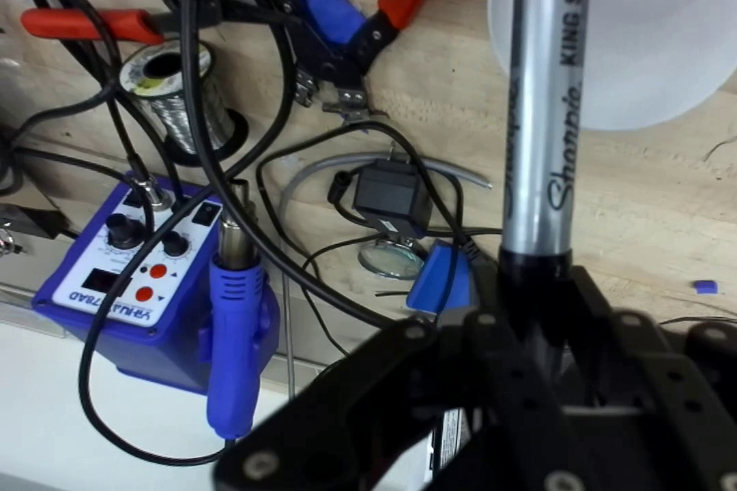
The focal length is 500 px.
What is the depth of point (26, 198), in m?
0.462
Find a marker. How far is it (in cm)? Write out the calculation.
Pixel: (542, 156)
Endpoints: (505, 186), (575, 190)
Span in pixels = sqrt((575 - 505)^2 + (190 - 186)^2) = 70 px
Actual span: about 2.0 cm
Depth = focal length * actual span / span in pixels = 500 * 2.0 / 70 = 14.3 cm
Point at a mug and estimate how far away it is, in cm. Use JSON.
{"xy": [662, 76], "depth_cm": 15.6}
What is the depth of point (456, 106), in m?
0.292
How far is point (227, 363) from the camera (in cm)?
38.6
